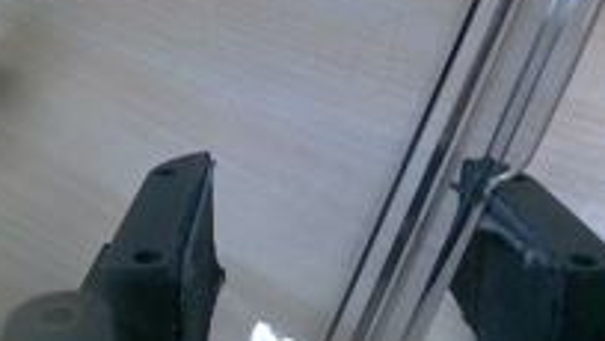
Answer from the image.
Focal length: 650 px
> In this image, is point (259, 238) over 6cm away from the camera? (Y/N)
Y
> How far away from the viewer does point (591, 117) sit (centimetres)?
Estimated at 11.9cm.
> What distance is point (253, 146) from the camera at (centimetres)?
Somewhere near 14.2cm.
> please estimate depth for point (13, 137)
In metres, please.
Approximately 0.175m.
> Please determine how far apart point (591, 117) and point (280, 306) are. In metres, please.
0.068m
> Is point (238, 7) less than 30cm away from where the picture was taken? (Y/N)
Y
